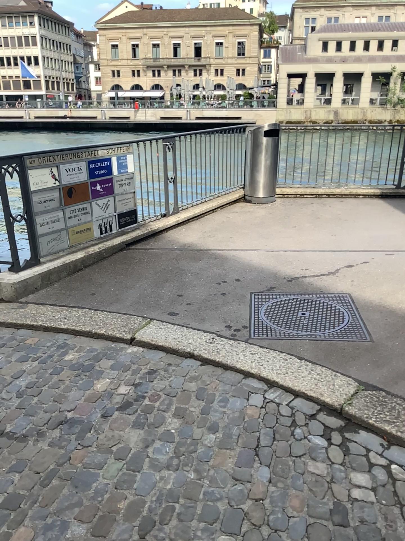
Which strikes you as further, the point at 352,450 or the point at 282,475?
the point at 352,450

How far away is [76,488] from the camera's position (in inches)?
75.9

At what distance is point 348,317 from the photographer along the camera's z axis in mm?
3361

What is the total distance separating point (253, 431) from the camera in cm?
227

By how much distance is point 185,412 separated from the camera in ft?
7.99

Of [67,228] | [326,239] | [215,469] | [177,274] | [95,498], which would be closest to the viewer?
[95,498]

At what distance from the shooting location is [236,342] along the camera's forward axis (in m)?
3.10

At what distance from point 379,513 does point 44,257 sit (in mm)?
3491

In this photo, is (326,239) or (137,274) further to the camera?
(326,239)

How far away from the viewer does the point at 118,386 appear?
2.69 meters

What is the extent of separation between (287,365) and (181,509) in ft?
4.00

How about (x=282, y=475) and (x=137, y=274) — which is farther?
(x=137, y=274)

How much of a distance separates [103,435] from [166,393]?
0.47m

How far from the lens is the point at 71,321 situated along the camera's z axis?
138 inches

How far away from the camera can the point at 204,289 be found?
394cm

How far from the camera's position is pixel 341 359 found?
2.83 metres

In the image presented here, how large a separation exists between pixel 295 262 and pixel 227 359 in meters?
1.79

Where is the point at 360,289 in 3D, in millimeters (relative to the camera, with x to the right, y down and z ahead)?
(1344, 210, 3781)

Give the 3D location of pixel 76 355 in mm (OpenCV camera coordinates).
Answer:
(-866, 622, 3084)

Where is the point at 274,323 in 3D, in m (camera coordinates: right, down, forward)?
(0.54, 0.44, 3.33)

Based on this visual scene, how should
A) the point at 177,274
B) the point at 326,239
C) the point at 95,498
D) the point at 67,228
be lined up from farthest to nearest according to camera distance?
1. the point at 326,239
2. the point at 67,228
3. the point at 177,274
4. the point at 95,498

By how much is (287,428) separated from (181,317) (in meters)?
1.42

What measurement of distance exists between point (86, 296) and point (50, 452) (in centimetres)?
187
